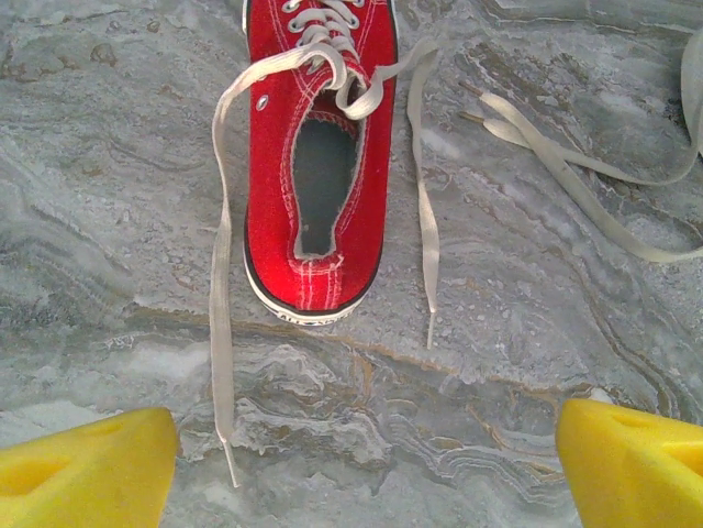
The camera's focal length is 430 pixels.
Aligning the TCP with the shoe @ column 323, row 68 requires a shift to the left.
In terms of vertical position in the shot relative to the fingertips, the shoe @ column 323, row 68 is further up.
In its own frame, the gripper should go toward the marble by 0 inches right and 4 inches down.
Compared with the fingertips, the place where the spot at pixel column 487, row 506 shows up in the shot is lower.
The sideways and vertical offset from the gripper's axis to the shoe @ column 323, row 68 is 1 inch left and 3 inches up.
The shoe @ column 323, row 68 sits 7 inches from the camera.
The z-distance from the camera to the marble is 8 inches.
